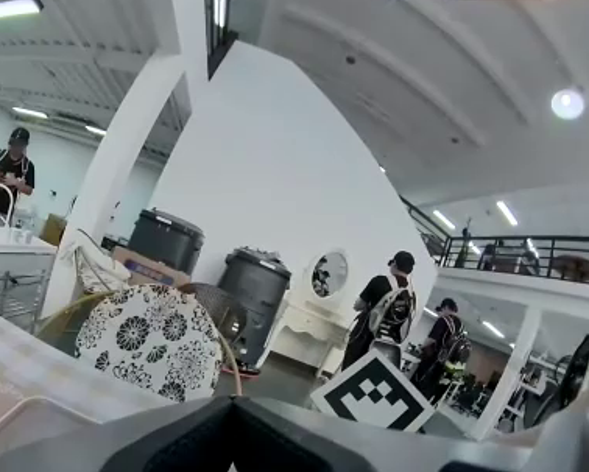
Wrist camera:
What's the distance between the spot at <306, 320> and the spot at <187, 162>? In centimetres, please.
202.7 centimetres

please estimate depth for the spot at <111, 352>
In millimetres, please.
419 millimetres

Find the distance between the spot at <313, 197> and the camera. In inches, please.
107.6 inches

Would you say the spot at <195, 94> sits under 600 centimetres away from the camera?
yep

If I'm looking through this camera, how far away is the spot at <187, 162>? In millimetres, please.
2307 millimetres

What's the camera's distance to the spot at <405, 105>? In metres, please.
5.341 metres

